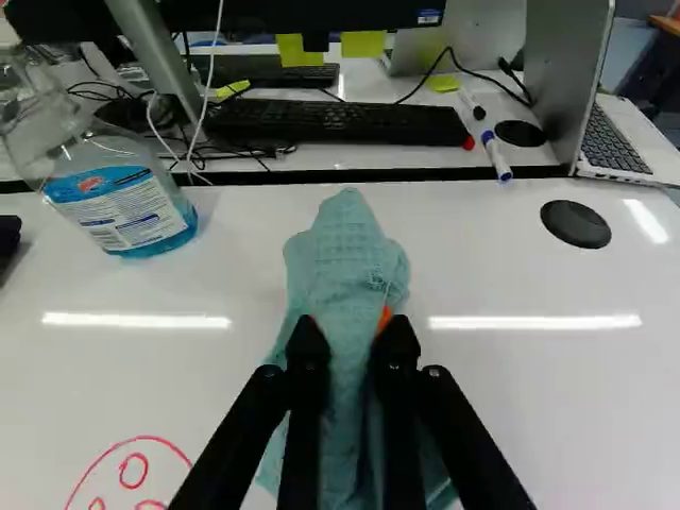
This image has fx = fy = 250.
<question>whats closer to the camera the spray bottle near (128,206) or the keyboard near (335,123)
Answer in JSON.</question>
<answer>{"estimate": "spray bottle"}</answer>
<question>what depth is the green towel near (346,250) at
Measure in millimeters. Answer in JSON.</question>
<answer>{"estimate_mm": 160}</answer>
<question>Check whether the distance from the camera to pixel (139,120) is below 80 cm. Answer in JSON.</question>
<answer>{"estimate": true}</answer>
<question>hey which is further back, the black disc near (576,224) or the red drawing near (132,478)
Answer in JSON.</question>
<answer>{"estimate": "black disc"}</answer>
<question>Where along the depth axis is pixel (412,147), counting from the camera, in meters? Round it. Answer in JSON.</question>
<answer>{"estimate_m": 0.44}</answer>
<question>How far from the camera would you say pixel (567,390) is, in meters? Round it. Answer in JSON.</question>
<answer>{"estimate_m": 0.23}</answer>
